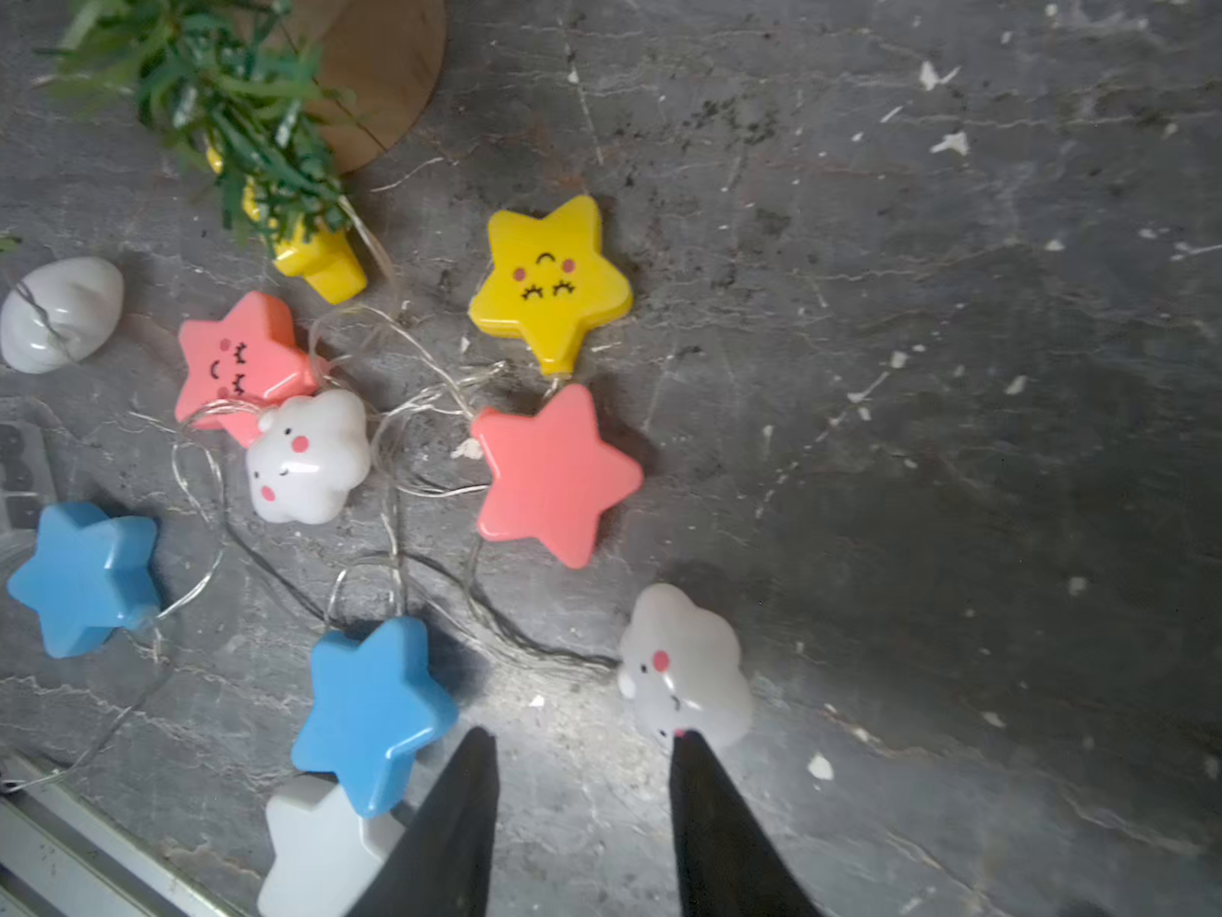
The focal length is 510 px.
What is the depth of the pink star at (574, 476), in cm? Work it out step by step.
Actual span ≈ 5.0 cm
Edge pixels: (493, 481), (641, 472)
Span in the image = sqrt((641 - 493)^2 + (481 - 472)^2) = 148 px
Depth = focal length * actual span / span in the image = 510 * 5.0 / 148 = 17.2 cm
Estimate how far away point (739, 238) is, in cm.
18.6
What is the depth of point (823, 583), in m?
0.174
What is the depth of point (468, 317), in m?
0.202
